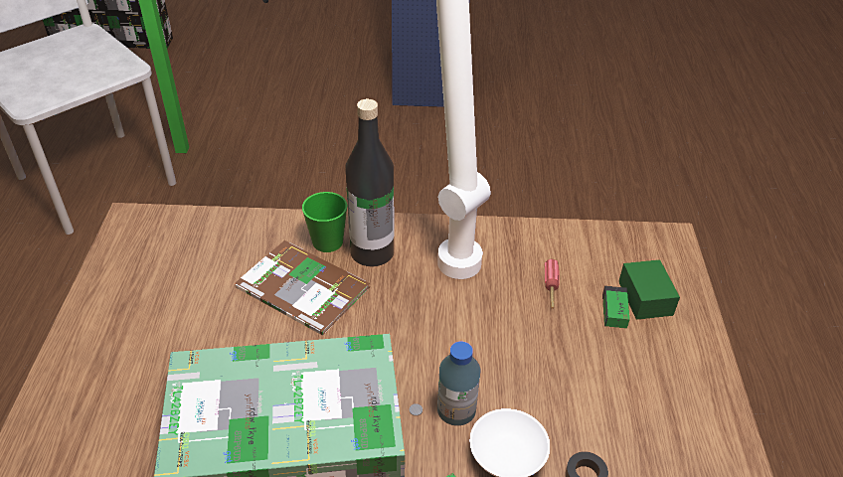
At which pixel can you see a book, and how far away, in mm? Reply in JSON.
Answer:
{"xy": [302, 286], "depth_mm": 1294}

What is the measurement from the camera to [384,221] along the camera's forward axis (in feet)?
4.209

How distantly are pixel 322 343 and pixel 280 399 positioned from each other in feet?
0.361

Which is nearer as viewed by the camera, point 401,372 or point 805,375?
point 401,372

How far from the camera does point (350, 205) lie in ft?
4.170

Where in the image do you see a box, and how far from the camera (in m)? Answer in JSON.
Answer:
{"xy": [649, 289], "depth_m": 1.254}

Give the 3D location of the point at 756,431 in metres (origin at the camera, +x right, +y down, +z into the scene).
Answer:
(0.473, 0.274, 1.118)

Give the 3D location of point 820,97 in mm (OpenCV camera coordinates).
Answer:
(1653, -583, 3272)

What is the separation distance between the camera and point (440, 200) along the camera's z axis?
1240 mm

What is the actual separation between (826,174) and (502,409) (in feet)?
7.586

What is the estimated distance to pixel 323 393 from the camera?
42.59 inches

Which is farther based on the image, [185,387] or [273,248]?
[273,248]

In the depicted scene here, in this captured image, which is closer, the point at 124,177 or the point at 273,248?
the point at 273,248

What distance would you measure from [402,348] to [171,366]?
0.339 metres

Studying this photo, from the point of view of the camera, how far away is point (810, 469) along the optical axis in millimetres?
2008

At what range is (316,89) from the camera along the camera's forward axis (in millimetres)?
3249

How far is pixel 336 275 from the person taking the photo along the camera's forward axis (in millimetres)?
1314

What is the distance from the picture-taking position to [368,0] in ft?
12.579

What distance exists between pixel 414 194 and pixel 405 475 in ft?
5.838
